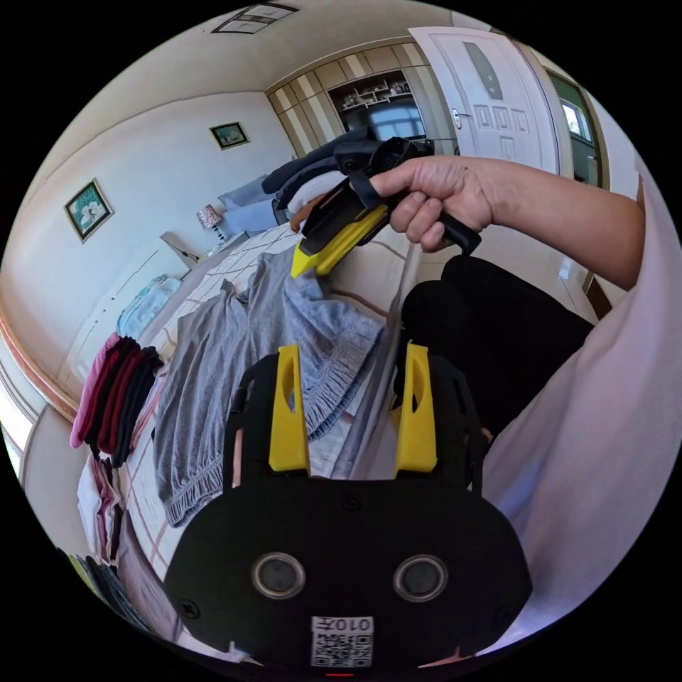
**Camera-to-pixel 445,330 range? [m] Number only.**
0.31

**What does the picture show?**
A fisheye view of a bedroom where a person holds a black and yellow gripper over gray clothing on a bed, with another gripper in the foreground and folded clothes to the left.

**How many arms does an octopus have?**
An octopus has eight arms.

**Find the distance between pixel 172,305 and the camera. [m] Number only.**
1.05

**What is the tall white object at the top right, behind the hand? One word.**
Door

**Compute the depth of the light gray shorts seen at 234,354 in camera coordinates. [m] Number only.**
0.33

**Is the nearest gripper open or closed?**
It is open.

